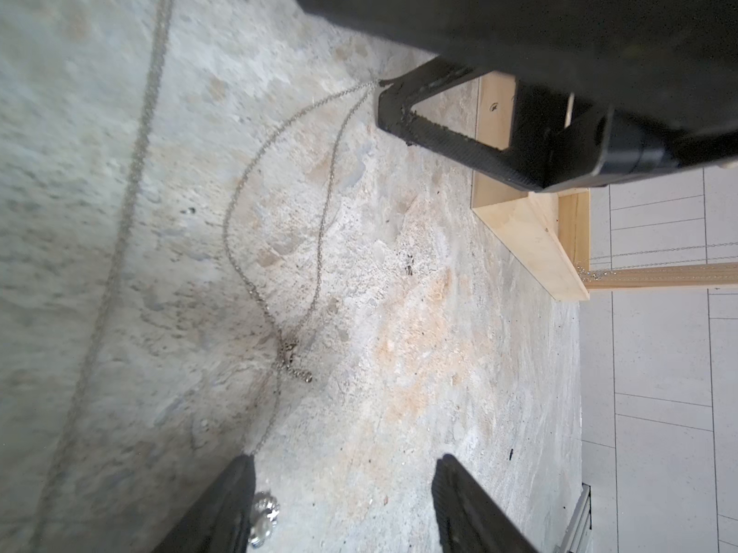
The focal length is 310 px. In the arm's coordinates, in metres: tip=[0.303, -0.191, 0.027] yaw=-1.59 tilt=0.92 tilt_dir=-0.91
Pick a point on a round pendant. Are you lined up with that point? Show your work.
Round pendant: at (264, 514)
Spot straight below the gripper: (297, 442)
Gap right in the picture ≈ -0.013 m
Gap up in the picture ≈ -0.017 m
Picture right, in the arm's axes = (cos(yaw), sin(yaw)) = (cos(-1.59), sin(-1.59)) = (-0.019, -1.000)
Picture up, in the arm's axes = (-sin(yaw), cos(yaw)) = (1.000, -0.019)
Move = gap right × picture right + gap up × picture up = -0.013 × (-0.019, -1.000) + (-0.017) × (1.000, -0.019) = (-0.017, 0.013) m
New position = tip + move = (0.303, -0.191) + (-0.017, 0.013) = (0.286, -0.178) m
Length of the move = √((-0.017)² + 0.013²) = 0.021 m
Lined up (within 0.02 m)? 0.021 ≥ 0.02, so no
